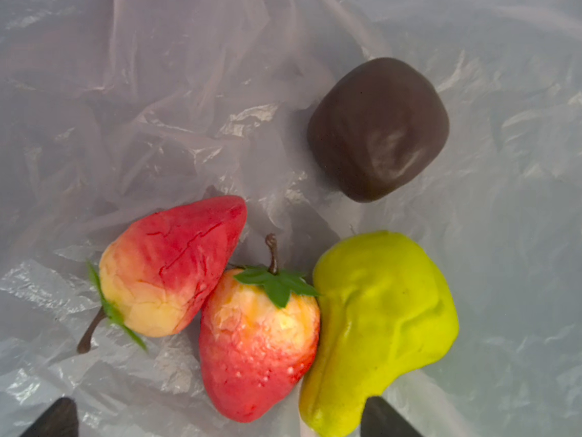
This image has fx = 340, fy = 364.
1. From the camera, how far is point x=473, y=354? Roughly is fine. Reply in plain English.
About 0.24 m from the camera.
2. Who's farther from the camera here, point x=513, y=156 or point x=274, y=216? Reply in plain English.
Point x=513, y=156, by depth.
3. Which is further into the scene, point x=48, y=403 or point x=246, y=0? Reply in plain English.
I'd go with point x=246, y=0.
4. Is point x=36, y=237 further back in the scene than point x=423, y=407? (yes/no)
no
